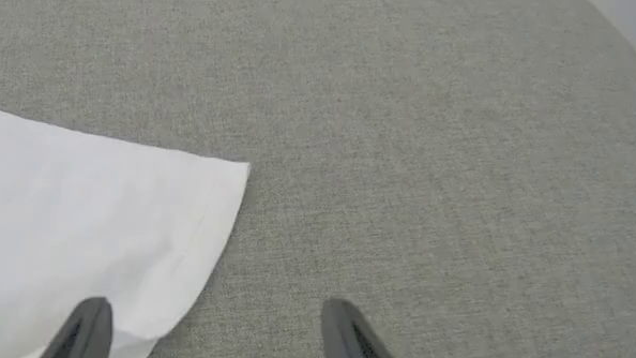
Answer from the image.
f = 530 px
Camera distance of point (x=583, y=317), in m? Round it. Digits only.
0.21
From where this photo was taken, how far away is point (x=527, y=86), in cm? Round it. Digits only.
30
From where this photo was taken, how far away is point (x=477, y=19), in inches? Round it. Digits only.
13
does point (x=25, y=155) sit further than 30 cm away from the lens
No
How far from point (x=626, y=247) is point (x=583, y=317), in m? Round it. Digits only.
0.05
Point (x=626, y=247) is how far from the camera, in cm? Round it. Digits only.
24
